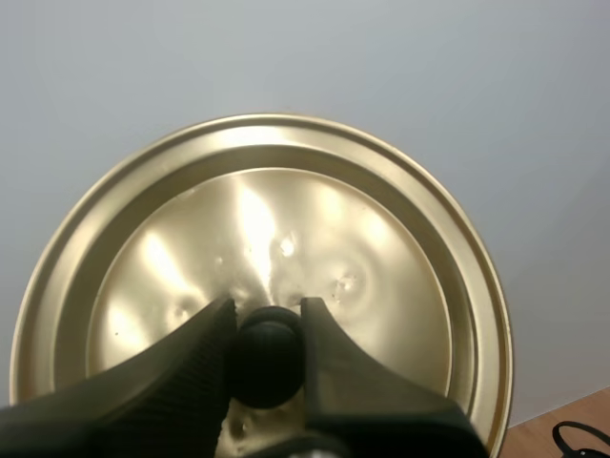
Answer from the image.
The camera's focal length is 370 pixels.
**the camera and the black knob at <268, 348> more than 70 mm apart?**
Yes

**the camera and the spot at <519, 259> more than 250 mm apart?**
Yes

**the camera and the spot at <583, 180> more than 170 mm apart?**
Yes

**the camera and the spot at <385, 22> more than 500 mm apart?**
No

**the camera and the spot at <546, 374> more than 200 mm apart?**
Yes

